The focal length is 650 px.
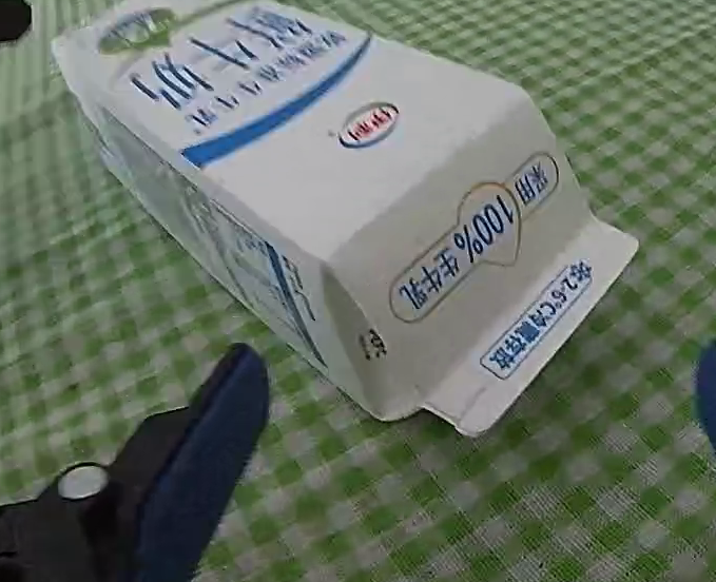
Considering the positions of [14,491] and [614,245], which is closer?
[614,245]

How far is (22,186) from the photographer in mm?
305

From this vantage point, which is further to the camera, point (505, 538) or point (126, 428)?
point (126, 428)

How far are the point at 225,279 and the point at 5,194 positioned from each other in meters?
0.170

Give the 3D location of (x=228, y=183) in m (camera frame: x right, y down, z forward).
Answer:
(-0.032, -0.025, 0.157)

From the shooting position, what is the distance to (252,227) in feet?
0.502

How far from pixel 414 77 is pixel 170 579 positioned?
13.7 centimetres

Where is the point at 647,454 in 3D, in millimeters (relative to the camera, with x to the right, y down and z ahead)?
(75, 47, 160)

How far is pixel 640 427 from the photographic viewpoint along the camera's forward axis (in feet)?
0.543

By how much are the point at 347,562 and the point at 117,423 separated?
0.291 ft

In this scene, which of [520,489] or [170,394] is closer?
[520,489]

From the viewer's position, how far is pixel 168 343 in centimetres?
22.0

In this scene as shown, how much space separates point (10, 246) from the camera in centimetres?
27.3

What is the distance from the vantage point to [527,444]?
17.1 centimetres

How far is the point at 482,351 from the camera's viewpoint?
158mm

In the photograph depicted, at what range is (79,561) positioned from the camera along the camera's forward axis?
2.72 inches

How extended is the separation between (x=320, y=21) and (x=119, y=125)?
0.076 metres

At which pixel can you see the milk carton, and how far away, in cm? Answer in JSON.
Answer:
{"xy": [321, 171], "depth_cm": 15.2}
